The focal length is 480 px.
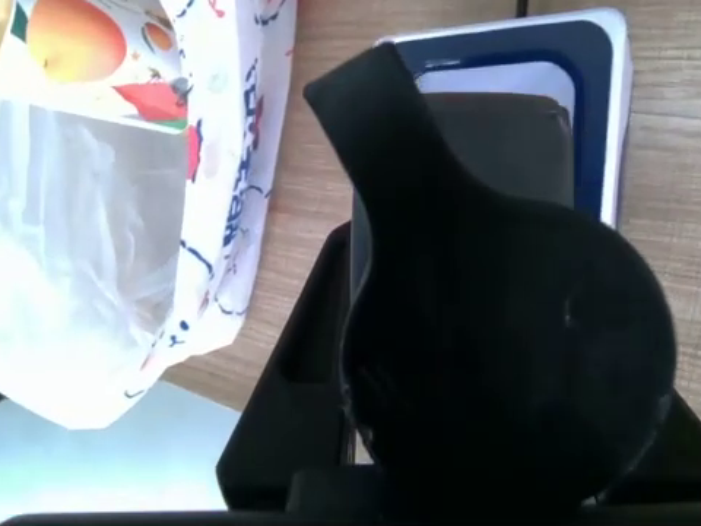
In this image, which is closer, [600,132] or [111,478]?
[600,132]

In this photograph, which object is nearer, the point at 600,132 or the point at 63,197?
the point at 600,132

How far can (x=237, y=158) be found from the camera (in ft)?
0.757

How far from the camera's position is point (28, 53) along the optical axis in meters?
0.221

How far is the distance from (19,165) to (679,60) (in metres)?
0.354

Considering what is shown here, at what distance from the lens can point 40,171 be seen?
0.308 meters

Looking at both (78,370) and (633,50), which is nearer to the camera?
(633,50)

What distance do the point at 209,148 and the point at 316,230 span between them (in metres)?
0.080

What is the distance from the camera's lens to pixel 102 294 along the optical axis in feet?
1.082

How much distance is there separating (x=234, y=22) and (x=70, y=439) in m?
1.792

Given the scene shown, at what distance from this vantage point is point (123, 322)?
0.334m

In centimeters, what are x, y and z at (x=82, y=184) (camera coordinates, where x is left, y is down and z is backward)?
(17.4, -5.1, -32.8)

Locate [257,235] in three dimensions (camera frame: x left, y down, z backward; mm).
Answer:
(54, -16, -288)

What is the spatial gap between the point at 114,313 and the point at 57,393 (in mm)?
58

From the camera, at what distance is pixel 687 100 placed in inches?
7.36

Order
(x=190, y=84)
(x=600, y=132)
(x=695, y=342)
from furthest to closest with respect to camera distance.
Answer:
1. (x=190, y=84)
2. (x=695, y=342)
3. (x=600, y=132)

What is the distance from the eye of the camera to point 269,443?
74 millimetres

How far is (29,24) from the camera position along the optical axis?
8.56 inches

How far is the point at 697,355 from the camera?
0.187 meters

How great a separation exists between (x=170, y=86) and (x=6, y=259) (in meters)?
0.140

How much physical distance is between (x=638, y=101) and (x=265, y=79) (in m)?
0.180

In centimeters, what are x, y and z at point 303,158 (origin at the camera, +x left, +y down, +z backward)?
(2.8, -6.4, -29.3)

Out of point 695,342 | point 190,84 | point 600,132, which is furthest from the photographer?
point 190,84
